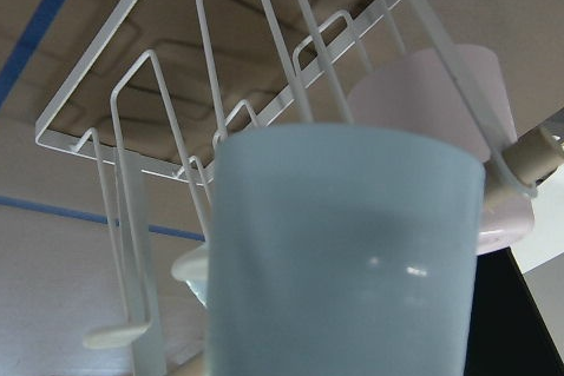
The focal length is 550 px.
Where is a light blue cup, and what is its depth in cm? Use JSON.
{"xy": [343, 246], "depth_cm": 10.7}
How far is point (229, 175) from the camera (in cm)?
12.5
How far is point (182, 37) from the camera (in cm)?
31.6
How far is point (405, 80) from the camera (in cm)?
23.9
